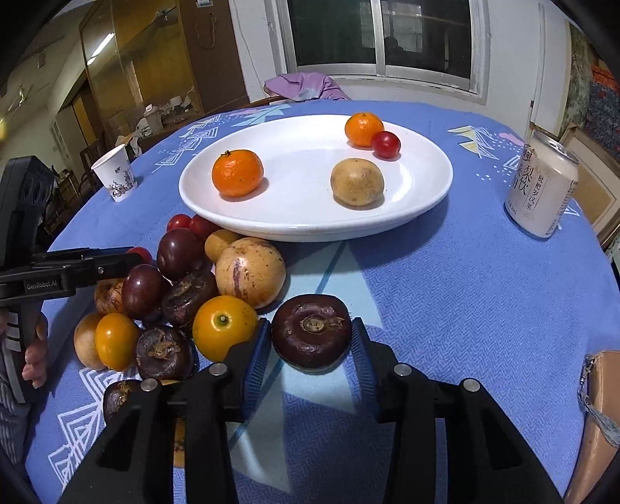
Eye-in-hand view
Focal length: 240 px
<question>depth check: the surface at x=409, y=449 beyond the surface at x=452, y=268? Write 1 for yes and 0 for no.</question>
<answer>0</answer>
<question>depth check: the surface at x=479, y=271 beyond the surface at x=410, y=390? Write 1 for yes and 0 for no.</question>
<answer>1</answer>
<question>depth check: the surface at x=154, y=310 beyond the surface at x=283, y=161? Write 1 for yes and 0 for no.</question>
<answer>0</answer>
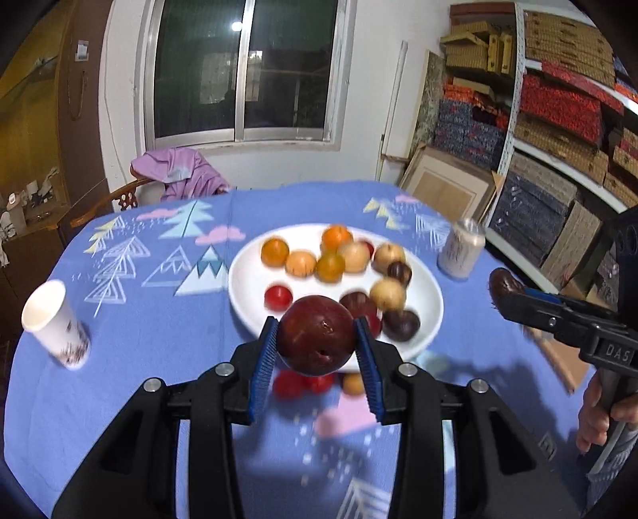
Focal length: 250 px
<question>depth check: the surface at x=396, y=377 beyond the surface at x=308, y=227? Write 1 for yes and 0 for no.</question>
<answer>0</answer>
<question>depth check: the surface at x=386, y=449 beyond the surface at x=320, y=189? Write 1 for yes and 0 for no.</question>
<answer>0</answer>
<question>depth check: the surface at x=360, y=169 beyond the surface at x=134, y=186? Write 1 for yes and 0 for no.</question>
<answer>1</answer>
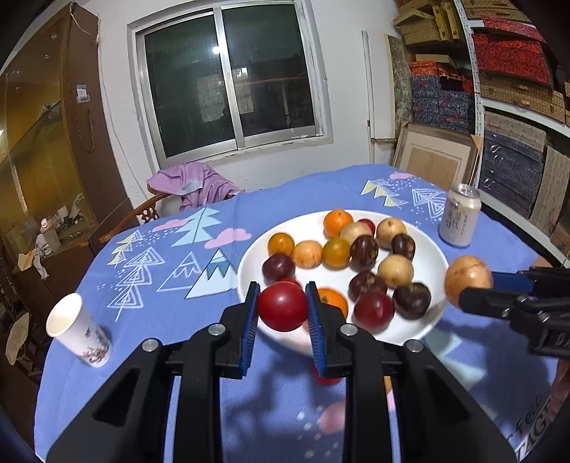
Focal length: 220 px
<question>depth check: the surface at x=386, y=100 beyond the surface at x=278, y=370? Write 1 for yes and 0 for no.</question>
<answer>1</answer>
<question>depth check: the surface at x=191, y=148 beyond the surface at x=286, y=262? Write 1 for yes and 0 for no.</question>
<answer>1</answer>
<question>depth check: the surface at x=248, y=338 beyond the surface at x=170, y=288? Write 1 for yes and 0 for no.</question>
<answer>0</answer>
